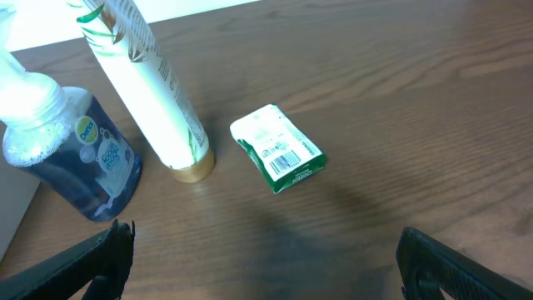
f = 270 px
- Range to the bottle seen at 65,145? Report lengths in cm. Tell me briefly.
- Its depth is about 20 cm.
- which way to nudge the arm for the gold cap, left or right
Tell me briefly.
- Left.
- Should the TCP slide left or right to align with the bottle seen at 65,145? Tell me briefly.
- Hmm, left.
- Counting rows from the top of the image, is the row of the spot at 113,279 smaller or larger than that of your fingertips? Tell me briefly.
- The row number is larger for the spot at 113,279.
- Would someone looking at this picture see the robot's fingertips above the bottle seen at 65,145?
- No.
